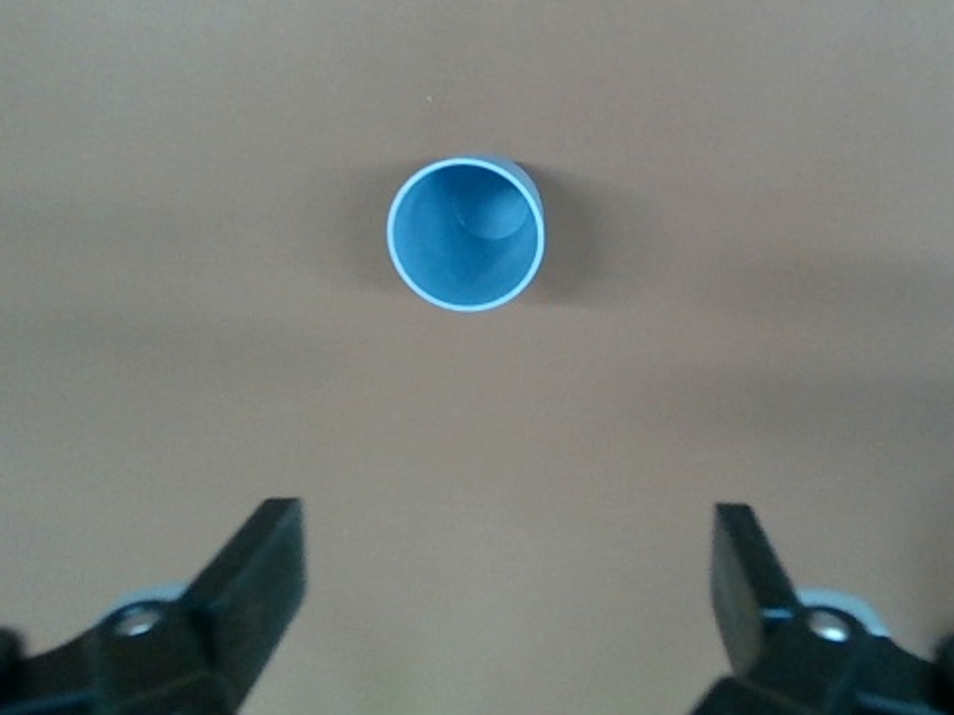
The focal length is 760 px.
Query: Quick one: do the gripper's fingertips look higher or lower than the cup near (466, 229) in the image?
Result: The gripper's fingertips are lower in the image.
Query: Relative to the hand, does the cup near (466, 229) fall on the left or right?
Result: Left, that's it.
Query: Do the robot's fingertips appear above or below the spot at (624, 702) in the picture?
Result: The robot's fingertips appear above the spot at (624, 702) in the picture.
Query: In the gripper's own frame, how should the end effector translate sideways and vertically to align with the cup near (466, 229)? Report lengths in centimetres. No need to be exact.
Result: The gripper should go 5 centimetres to the left and 4 centimetres up.
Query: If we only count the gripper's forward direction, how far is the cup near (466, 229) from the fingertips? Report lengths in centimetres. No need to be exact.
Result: Still 33 centimetres.
